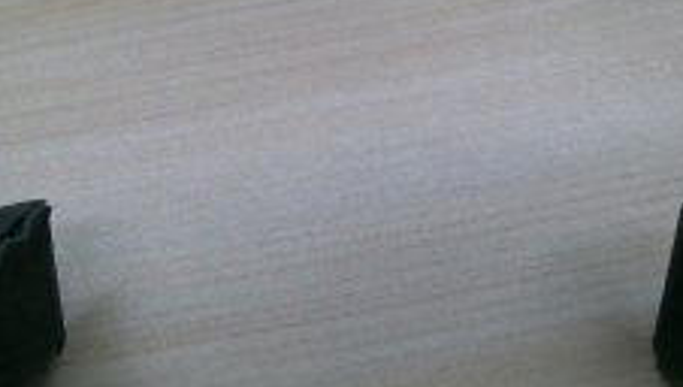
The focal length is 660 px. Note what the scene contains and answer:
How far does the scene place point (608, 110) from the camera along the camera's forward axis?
0.396 feet

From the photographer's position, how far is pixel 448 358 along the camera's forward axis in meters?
0.10

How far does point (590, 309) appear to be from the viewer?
0.339 ft

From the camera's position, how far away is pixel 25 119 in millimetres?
114

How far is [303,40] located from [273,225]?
39 millimetres

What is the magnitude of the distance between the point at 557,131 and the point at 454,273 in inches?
1.32

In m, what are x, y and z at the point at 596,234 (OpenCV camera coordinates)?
(0.041, 0.007, 0.109)

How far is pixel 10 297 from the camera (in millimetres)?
73

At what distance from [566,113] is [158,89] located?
0.07 m

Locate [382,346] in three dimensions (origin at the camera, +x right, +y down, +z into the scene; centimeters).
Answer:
(0.6, 2.3, 9.9)

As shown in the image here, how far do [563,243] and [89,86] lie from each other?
8.7 centimetres

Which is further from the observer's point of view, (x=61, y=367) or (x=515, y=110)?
(x=515, y=110)

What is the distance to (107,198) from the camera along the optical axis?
4.23 inches

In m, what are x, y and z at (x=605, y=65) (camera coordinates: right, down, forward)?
(0.049, -0.024, 0.125)

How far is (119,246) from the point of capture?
104 mm

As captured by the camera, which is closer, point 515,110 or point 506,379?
point 506,379

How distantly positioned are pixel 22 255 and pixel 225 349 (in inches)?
1.33

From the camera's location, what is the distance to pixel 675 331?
8.9cm

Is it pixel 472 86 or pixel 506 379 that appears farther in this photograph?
pixel 472 86

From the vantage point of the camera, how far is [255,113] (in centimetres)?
11.6

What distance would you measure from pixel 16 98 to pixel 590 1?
111 millimetres
